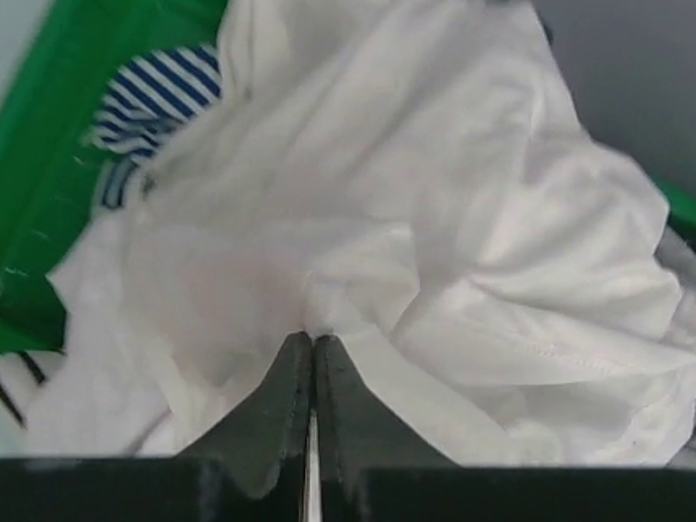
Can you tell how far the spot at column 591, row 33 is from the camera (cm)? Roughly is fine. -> 37 cm
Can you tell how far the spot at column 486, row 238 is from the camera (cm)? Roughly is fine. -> 24 cm
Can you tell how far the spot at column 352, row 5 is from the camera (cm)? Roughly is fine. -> 29 cm
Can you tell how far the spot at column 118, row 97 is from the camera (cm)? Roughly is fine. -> 34 cm
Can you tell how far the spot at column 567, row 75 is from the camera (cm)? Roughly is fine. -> 40 cm
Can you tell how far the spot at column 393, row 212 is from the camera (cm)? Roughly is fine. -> 25 cm
